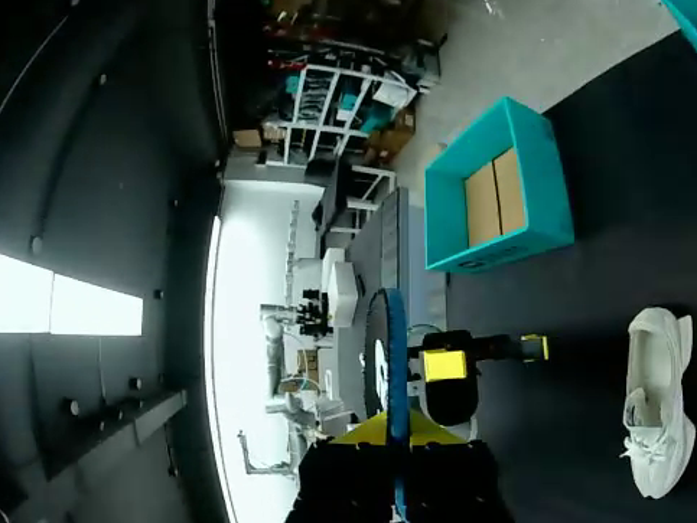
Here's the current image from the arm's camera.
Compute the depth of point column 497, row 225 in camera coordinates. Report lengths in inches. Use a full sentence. Point column 497, row 225 appears at a camera distance of 27.1 inches.
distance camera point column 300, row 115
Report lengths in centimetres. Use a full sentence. Seen from the camera, point column 300, row 115 lies at a depth of 368.2 centimetres.
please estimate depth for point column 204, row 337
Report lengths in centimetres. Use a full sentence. Measured from the camera, point column 204, row 337 is 428.3 centimetres away.
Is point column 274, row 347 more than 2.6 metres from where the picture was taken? no
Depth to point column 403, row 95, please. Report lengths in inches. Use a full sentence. Seen from the camera, point column 403, row 95 lies at a depth of 125.8 inches.
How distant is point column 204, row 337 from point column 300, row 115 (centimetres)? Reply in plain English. Straight-line distance, point column 300, row 115 to point column 204, row 337: 349.2 centimetres.
